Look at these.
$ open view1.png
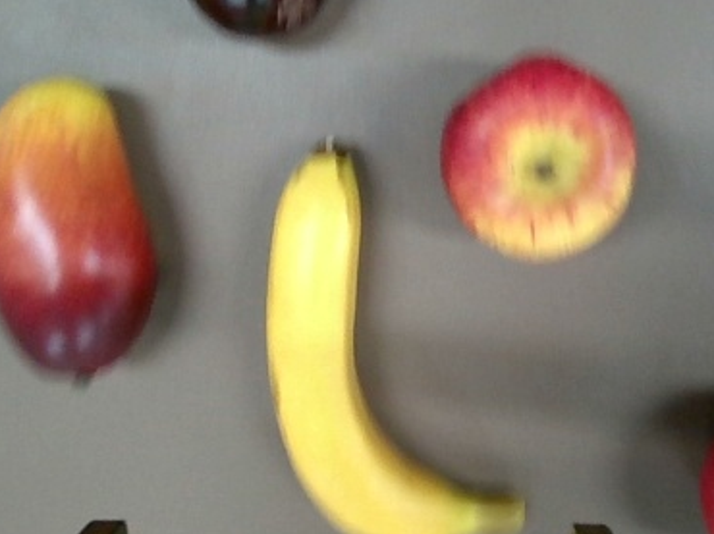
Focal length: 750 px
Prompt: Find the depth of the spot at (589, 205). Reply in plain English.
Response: Approximately 254 millimeters.

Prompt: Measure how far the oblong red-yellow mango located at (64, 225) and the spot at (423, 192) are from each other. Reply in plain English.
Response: 145 millimeters or so.

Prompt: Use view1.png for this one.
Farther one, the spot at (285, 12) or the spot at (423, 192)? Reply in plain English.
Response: The spot at (423, 192), I'd say.

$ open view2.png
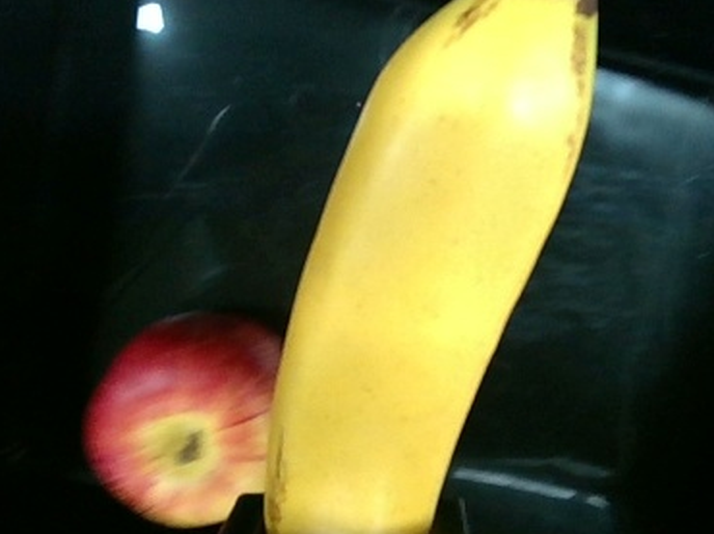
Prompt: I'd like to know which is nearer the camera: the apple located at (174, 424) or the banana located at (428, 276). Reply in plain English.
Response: The banana sits closer.

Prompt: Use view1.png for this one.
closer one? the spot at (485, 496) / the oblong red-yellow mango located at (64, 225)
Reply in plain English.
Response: Pretty sure it's the oblong red-yellow mango located at (64, 225).

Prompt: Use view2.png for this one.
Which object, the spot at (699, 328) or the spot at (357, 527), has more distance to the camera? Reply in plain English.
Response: The farther one is the spot at (699, 328).

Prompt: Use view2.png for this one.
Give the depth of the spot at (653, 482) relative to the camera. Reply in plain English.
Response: Around 311 millimeters.

